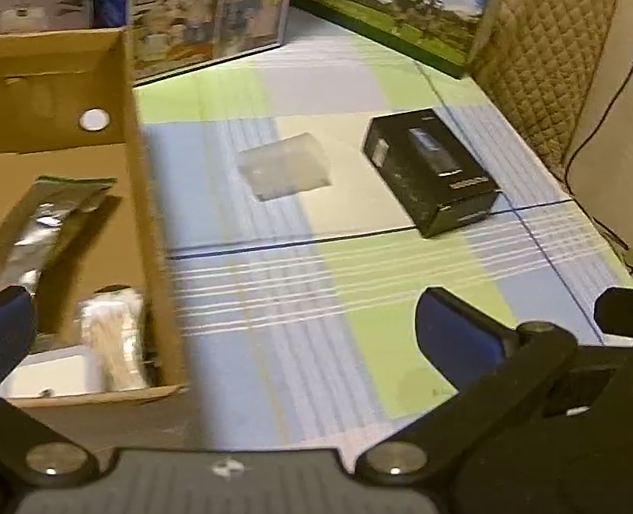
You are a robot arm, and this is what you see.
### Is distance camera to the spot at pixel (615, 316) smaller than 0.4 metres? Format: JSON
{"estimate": true}

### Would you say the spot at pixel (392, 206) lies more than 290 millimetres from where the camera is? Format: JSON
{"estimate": true}

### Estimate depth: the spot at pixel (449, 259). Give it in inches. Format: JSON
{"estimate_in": 20.6}

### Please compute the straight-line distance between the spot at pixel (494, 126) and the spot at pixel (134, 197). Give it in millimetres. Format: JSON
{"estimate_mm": 441}

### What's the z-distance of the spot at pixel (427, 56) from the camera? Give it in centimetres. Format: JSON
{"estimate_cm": 73.1}

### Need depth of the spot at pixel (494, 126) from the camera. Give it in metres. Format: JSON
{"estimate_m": 0.679}

